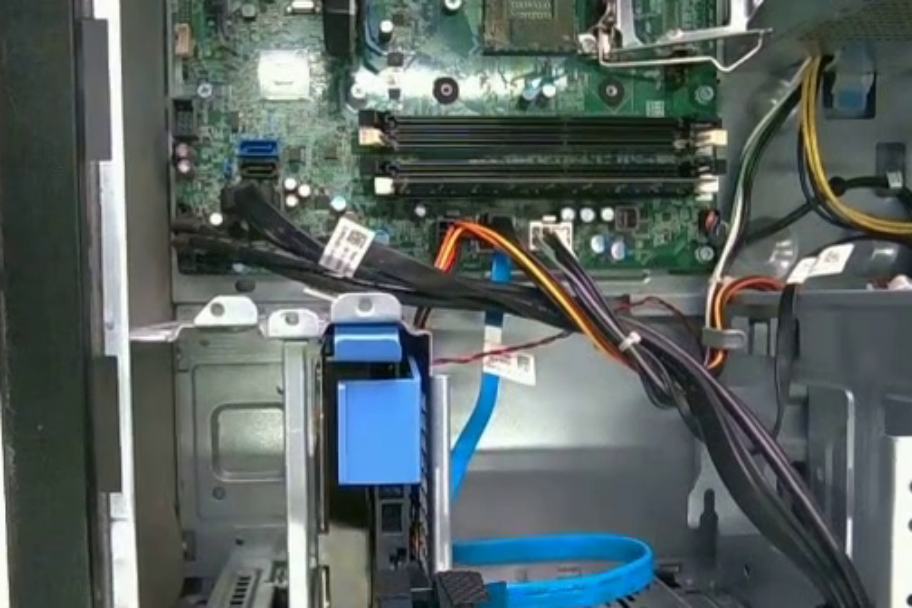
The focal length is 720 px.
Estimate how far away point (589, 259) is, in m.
0.33
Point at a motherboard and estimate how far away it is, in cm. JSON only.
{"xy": [388, 62], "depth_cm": 31.6}
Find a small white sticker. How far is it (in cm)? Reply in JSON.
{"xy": [348, 247], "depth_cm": 24.8}
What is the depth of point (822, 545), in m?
0.22
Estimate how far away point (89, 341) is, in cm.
16.2
